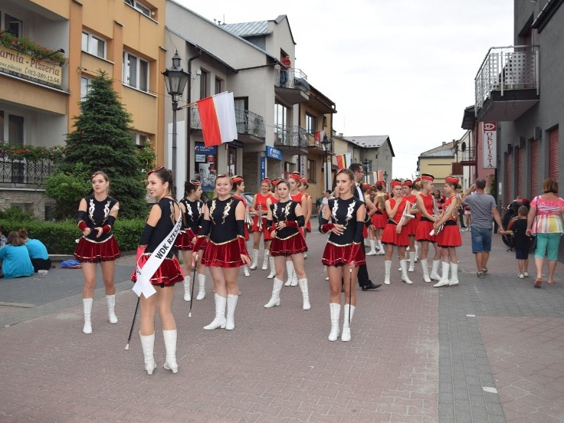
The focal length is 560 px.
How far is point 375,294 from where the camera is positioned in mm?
9462

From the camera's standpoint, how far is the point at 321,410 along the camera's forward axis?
441 cm

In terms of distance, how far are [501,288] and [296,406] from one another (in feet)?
21.5

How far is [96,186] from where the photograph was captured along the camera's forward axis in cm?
691

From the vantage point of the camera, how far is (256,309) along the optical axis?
27.2ft

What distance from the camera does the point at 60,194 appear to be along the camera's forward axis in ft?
46.5

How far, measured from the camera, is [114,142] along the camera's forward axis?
15.7m

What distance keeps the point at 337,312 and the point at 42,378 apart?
3168 mm

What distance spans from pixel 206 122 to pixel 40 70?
21.2 feet

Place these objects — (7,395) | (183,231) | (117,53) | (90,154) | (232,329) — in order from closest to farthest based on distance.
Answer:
(7,395)
(232,329)
(183,231)
(90,154)
(117,53)

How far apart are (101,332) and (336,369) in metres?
3.07

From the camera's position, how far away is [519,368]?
212 inches

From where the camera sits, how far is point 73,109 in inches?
733

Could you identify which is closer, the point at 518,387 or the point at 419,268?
the point at 518,387

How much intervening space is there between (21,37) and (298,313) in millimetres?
13494

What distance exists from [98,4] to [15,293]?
13.7m

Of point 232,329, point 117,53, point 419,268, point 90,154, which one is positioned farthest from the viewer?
point 117,53

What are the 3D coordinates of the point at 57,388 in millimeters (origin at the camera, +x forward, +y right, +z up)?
(4870, -1942, -1538)

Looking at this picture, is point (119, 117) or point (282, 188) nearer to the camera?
point (282, 188)

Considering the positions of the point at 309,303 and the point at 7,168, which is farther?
the point at 7,168

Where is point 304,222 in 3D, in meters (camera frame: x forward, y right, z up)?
(8.51, 0.35, -0.17)

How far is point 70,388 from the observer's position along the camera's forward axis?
16.0 ft

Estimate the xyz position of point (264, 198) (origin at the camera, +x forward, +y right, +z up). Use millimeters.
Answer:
(11913, -367, 270)
